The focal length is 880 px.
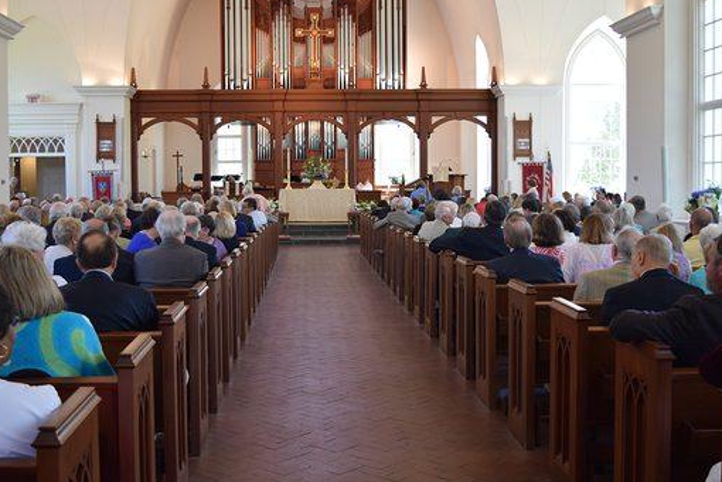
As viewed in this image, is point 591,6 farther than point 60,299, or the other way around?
point 591,6

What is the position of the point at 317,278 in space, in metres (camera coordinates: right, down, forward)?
(-0.63, 0.54, 12.81)

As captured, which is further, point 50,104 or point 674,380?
point 50,104

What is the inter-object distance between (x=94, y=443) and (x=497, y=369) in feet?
12.7

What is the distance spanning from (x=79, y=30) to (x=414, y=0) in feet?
36.5

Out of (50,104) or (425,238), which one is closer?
(425,238)

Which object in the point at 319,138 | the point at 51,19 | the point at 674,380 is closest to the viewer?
the point at 674,380

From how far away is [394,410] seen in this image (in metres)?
5.68

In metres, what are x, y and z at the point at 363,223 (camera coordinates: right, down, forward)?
(0.04, -0.33, 16.66)

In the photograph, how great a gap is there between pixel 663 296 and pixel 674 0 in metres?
10.0

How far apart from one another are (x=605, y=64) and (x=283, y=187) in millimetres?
8276

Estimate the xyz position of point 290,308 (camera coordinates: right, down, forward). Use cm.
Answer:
(-79, 76, 999)

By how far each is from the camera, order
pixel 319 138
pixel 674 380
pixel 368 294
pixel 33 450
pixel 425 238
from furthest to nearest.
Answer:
pixel 319 138
pixel 368 294
pixel 425 238
pixel 674 380
pixel 33 450

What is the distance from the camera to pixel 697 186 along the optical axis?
41.8 ft

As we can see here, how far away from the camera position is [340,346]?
305 inches

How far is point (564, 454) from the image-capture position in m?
4.25

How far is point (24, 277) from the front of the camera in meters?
3.21

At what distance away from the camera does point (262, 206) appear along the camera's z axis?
15223 mm

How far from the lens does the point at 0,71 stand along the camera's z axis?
526 inches

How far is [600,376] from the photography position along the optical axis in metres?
4.12

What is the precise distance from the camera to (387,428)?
5264 millimetres

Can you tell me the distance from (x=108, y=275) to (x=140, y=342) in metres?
0.91

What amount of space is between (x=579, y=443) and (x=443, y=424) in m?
1.48
